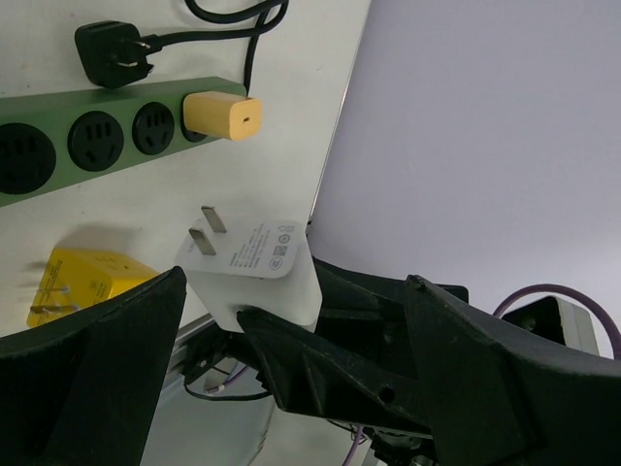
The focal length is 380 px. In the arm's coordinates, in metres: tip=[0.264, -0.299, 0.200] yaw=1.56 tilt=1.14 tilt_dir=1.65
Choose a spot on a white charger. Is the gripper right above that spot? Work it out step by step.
White charger: pixel (245, 262)
Going straight down, the gripper lands at: (267, 270)
Offset right in the image ≈ -0.001 m
Offset up in the image ≈ 0.001 m
Image right, in the arm's axes = (cos(yaw), sin(yaw)) = (cos(1.56), sin(1.56)) = (0.011, 1.000)
Image up, in the arm's axes = (-sin(yaw), cos(yaw)) = (-1.000, 0.011)
Move = offset right × image right + offset up × image up = -0.001 × (0.011, 1.000) + 0.001 × (-1.000, 0.011) = (-0.001, -0.001) m
Target = tip + move = (0.264, -0.299) + (-0.001, -0.001) = (0.263, -0.300) m
Distance to move = √((-0.001)² + (-0.001)²) = 0.001 m
Lined up (within 0.02 m)? 0.001 < 0.02, so yes
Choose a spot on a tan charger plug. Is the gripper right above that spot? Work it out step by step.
Tan charger plug: pixel (231, 116)
Going straight down, the gripper lands at: (267, 270)
Offset right in the image ≈ 0.116 m (measured in the arm's xy plane; from this camera angle, the point appears left of the landing spot)
Offset up in the image ≈ -0.013 m (measured in the arm's xy plane; from this camera angle, the point appears above the landing spot)
Image right, in the arm's axes = (cos(yaw), sin(yaw)) = (cos(1.56), sin(1.56)) = (0.011, 1.000)
Image up, in the arm's axes = (-sin(yaw), cos(yaw)) = (-1.000, 0.011)
Move = offset right × image right + offset up × image up = 0.116 × (0.011, 1.000) + (-0.013) × (-1.000, 0.011) = (0.014, 0.116) m
Target = tip + move = (0.264, -0.299) + (0.014, 0.116) = (0.278, -0.183) m
Distance to move = √(0.014² + 0.116²) = 0.117 m
Lined up (within 0.02 m)? 0.117 ≥ 0.02, so no
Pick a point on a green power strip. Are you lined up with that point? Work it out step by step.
Green power strip: pixel (63, 140)
Going straight down, the gripper lands at: (267, 270)
Offset right in the image ≈ 0.027 m (measured in the arm's xy plane; from this camera angle, the point appears left of the landing spot)
Offset up in the image ≈ 0.005 m
Image right, in the arm's axes = (cos(yaw), sin(yaw)) = (cos(1.56), sin(1.56)) = (0.011, 1.000)
Image up, in the arm's axes = (-sin(yaw), cos(yaw)) = (-1.000, 0.011)
Move = offset right × image right + offset up × image up = 0.027 × (0.011, 1.000) + 0.005 × (-1.000, 0.011) = (-0.005, 0.027) m
Target = tip + move = (0.264, -0.299) + (-0.005, 0.027) = (0.259, -0.272) m
Distance to move = √((-0.005)² + 0.027²) = 0.027 m
Lined up (within 0.02 m)? 0.027 ≥ 0.02, so no
